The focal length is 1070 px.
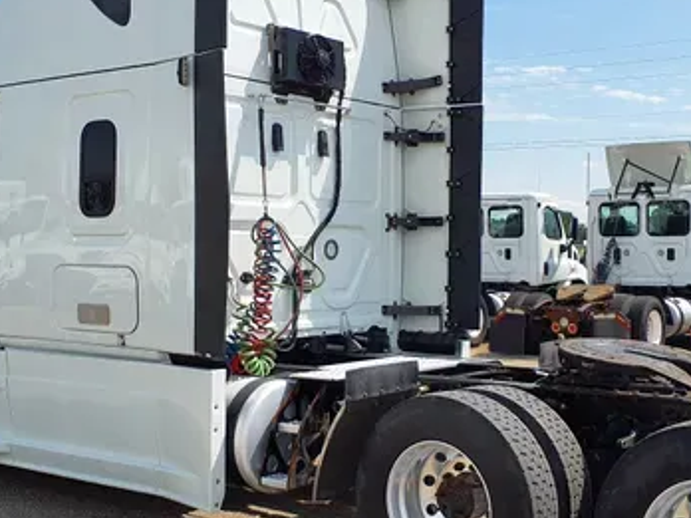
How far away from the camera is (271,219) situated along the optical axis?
6370 mm

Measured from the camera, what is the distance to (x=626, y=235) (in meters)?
18.4

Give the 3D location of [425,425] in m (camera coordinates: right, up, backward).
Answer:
(0.37, -0.77, -4.88)

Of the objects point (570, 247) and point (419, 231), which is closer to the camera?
point (419, 231)

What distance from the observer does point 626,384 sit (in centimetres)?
505

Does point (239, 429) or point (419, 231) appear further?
point (419, 231)

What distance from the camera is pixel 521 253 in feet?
65.8

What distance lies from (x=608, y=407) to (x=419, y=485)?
0.99 m

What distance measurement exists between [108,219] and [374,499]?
2.40 meters

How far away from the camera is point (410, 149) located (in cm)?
723

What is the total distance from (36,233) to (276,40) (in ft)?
6.35

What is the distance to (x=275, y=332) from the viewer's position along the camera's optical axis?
6.32m

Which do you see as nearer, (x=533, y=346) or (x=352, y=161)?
(x=352, y=161)

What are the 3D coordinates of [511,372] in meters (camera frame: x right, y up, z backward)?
(0.95, -0.65, -6.06)

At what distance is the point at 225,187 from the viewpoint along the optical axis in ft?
18.4

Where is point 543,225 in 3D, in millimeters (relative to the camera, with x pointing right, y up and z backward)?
(3745, 639, -20138)

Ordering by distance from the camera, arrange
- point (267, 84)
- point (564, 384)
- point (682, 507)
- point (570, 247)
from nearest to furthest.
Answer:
point (682, 507)
point (564, 384)
point (267, 84)
point (570, 247)

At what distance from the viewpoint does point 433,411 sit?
487 centimetres

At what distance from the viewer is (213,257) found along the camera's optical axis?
565 centimetres

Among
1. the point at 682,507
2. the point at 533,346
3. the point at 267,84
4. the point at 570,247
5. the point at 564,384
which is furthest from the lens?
the point at 570,247

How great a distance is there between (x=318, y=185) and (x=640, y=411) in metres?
2.62

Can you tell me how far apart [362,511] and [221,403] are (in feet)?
3.33

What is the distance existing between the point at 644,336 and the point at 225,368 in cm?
1184
